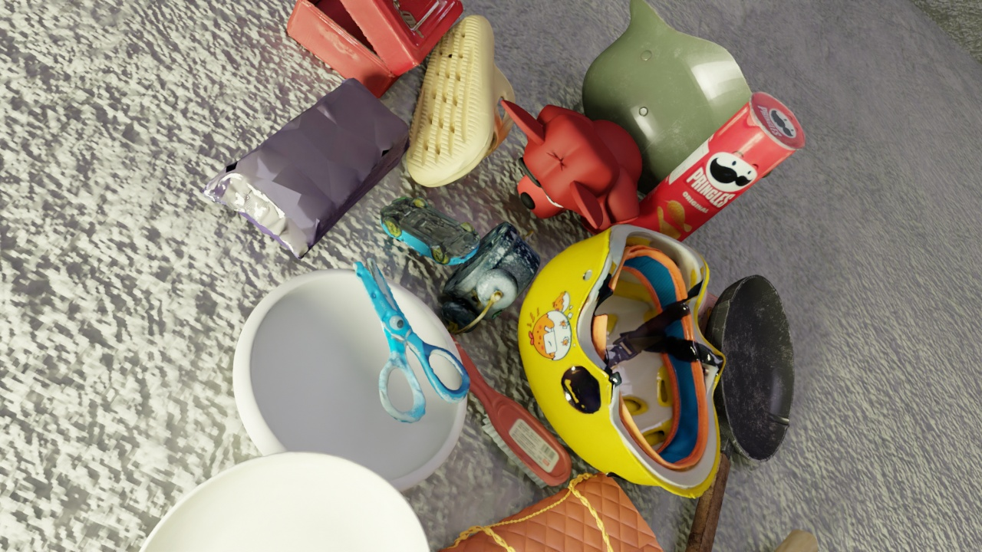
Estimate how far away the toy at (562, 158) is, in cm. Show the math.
Edges: (519, 164), (641, 164)
Actual size across the line of sight ≈ 13.0 cm
Size in pixels = 641 − 519 = 122 px
Focal length ≈ 700 px
Depth = focal length × actual size ÷ size in pixels = 700 × 13.0 ÷ 122 = 74.6 cm
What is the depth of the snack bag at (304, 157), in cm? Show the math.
Edges: (249, 222), (376, 98)
Actual size across the line of sight ≈ 16.0 cm
Size in pixels = √((376 − 249)² + (222 − 98)²) = 177 px
Depth = focal length × actual size ÷ size in pixels = 700 × 16.0 ÷ 177 = 63.3 cm
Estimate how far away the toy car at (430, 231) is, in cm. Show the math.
Edges: (384, 207), (474, 254)
Actual size across the line of sight ≈ 9.5 cm
Size in pixels = √((474 − 384)² + (254 − 207)²) = 102 px
Depth = focal length × actual size ÷ size in pixels = 700 × 9.5 ÷ 102 = 65.2 cm
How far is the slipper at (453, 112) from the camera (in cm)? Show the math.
Edges: (482, 16), (434, 187)
Actual size across the line of sight ≈ 19.1 cm
Size in pixels = √((482 − 434)² + (187 − 16)²) = 178 px
Depth = focal length × actual size ÷ size in pixels = 700 × 19.1 ÷ 178 = 75.1 cm
